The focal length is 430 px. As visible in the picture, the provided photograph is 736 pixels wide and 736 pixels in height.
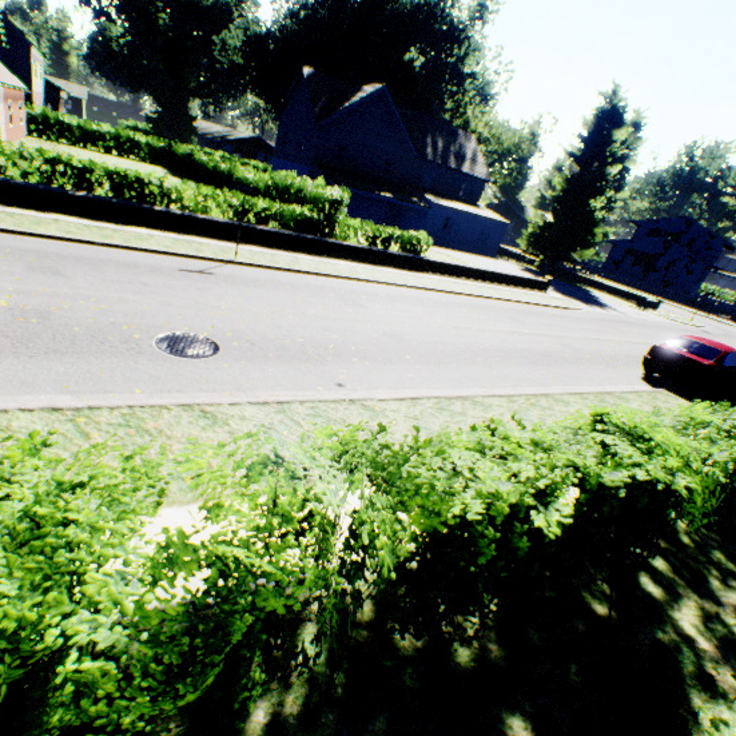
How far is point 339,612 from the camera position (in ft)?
12.7

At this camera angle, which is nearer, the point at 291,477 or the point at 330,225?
the point at 291,477

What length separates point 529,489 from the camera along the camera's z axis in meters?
3.35

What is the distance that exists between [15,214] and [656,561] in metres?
17.2

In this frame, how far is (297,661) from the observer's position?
318cm

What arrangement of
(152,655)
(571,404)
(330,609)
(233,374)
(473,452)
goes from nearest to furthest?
(152,655), (330,609), (473,452), (233,374), (571,404)

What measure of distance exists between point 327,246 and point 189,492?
1633cm

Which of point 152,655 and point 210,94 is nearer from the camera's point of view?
point 152,655

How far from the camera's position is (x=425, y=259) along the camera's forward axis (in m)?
22.3

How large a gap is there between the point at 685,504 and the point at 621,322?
895 inches

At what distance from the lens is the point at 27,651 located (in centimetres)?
165

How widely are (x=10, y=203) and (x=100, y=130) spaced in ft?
104

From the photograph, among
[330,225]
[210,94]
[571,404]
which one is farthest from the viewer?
[210,94]

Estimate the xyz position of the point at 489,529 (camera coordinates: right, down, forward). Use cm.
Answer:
(79, 105, 283)

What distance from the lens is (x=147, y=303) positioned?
907cm

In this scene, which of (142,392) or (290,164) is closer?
(142,392)

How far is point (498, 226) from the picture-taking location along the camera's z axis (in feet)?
144

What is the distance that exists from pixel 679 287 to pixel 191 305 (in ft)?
202

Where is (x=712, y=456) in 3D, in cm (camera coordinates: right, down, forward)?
(407, 104, 527)

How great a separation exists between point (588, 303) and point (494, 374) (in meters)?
21.4

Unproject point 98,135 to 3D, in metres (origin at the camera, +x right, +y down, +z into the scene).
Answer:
(-24.49, -21.06, 37.54)

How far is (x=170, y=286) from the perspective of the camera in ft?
34.3

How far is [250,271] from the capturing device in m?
13.9
